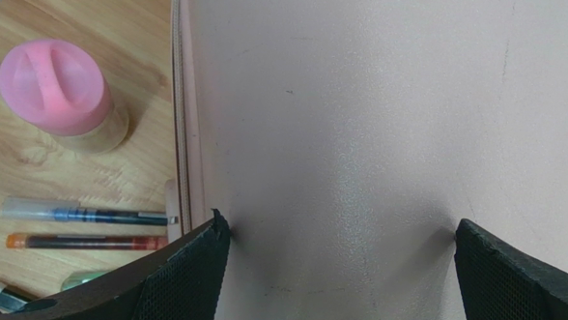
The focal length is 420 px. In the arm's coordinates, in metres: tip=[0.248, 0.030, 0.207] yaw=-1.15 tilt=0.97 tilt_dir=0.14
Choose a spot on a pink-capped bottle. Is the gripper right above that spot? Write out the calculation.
Pink-capped bottle: pixel (57, 96)
Where the gripper would land: (341, 224)
Gap right in the picture ≈ -0.105 m
Gap up in the picture ≈ 0.051 m
Picture right, in the arm's axes = (cos(yaw), sin(yaw)) = (cos(-1.15), sin(-1.15)) = (0.408, -0.913)
Picture up, in the arm's axes = (-sin(yaw), cos(yaw)) = (0.913, 0.408)
Move = gap right × picture right + gap up × picture up = -0.105 × (0.408, -0.913) + 0.051 × (0.913, 0.408) = (0.004, 0.117) m
Goal = tip + move = (0.248, 0.030) + (0.004, 0.117) = (0.252, 0.147) m
Distance to move = √(0.004² + 0.117²) = 0.117 m
Lined up (within 0.02 m)? 0.117 ≥ 0.02, so no
